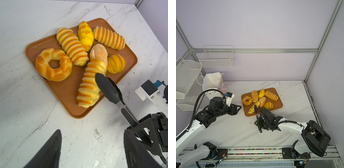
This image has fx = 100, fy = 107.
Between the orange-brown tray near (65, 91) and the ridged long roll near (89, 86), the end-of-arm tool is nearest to the ridged long roll.
